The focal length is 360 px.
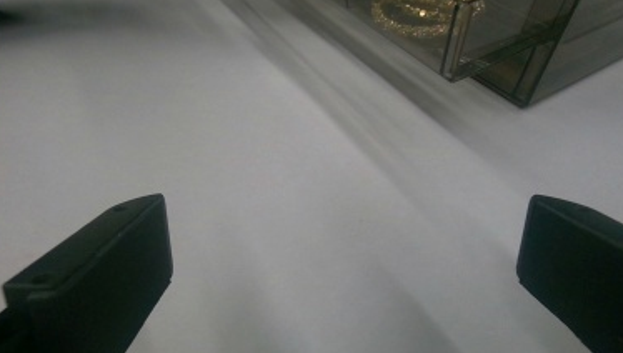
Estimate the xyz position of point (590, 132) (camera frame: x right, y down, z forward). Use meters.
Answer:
(0.136, -0.021, 0.178)

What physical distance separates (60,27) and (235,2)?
137 mm

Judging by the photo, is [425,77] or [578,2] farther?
[425,77]

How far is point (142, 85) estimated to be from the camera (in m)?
0.220

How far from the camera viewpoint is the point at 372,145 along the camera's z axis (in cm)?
17.7

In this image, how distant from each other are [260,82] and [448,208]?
5.12 inches

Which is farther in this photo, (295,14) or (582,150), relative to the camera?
(295,14)

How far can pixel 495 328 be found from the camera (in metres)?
0.118

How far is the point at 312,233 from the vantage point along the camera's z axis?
0.476 feet

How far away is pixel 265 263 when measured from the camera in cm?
13.7

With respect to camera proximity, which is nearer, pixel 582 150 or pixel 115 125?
pixel 582 150

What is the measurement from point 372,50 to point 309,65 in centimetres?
4.3

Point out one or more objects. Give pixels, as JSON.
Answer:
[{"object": "ring", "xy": [413, 2]}]

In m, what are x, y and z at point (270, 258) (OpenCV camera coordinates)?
(-0.016, 0.032, 0.138)

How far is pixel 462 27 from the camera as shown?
12.7 cm

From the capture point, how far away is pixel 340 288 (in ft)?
0.424

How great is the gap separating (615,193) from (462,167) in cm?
6.1

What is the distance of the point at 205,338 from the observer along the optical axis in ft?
0.392
